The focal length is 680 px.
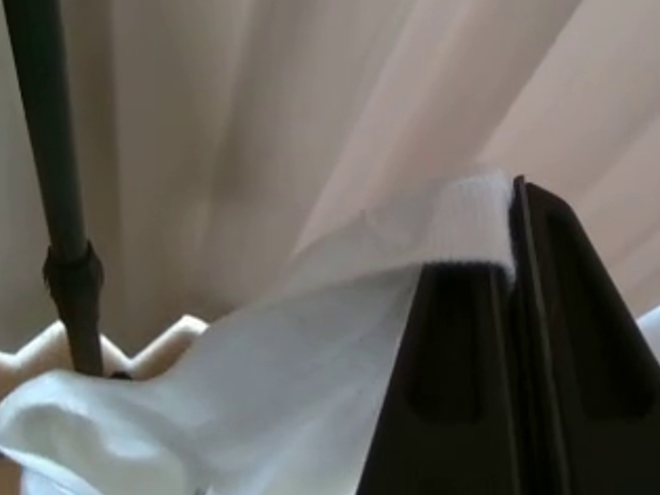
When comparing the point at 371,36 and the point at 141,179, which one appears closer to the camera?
the point at 371,36

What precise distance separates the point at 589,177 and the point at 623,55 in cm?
22.2

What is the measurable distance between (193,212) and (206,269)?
188 mm

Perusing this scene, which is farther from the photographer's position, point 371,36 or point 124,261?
point 124,261

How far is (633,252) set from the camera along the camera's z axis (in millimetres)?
1009

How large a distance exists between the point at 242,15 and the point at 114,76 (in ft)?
0.417

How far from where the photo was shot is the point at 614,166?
803 millimetres

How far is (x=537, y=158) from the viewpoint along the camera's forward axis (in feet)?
2.585

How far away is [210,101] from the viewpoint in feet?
2.488

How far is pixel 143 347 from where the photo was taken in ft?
4.121

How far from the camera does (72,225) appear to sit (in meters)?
0.408

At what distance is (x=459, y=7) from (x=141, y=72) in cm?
29.7

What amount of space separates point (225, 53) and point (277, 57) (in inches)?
2.05

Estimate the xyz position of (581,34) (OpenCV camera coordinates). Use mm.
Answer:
(237, -202, 611)

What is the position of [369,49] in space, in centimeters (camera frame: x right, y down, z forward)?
(4.0, -18.8, 64.9)

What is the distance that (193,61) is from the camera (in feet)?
2.260

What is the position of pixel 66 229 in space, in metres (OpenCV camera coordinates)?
(-0.143, -0.010, 0.409)

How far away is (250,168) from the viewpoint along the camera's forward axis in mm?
866

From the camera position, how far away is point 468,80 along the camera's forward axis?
690 millimetres

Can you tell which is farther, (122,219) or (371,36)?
(122,219)

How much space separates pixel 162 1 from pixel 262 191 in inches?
13.26
